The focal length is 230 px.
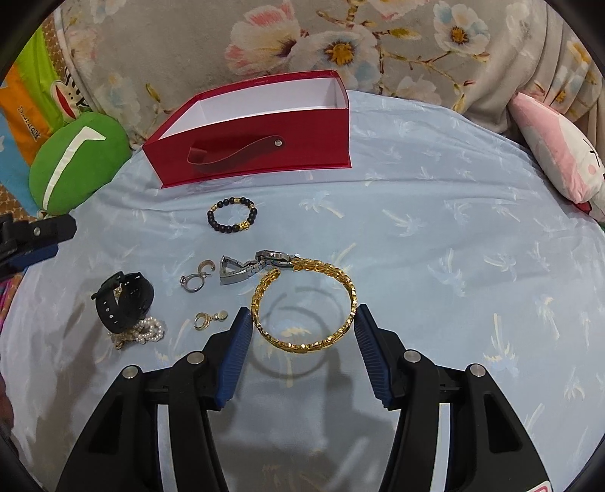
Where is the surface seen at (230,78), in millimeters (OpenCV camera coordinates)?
(-176, -419, 423)

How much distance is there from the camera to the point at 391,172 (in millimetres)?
304

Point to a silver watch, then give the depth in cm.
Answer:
(257, 265), 20.2 cm

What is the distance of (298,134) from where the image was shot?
0.911 feet

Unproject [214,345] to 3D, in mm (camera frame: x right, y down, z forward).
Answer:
(-35, 36, 83)

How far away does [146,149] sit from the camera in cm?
28.4

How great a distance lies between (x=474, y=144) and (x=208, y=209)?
536 millimetres

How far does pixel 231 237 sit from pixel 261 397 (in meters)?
0.162

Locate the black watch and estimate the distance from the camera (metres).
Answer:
(125, 299), 0.141 metres

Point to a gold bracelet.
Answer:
(306, 303)

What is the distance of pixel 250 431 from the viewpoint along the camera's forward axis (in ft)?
0.379

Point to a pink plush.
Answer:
[560, 151]

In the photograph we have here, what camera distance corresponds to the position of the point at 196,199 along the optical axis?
294 mm

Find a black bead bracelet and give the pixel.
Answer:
[231, 215]

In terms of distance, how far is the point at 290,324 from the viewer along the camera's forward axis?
16.8 cm

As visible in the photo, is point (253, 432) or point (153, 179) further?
point (153, 179)

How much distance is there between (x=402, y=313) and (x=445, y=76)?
59.3cm

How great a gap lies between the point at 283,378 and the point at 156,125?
693 mm

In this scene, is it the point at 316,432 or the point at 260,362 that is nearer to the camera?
the point at 316,432

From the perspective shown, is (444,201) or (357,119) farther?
(357,119)

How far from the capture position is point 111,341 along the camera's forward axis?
6.30 inches

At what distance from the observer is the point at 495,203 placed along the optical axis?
0.811ft
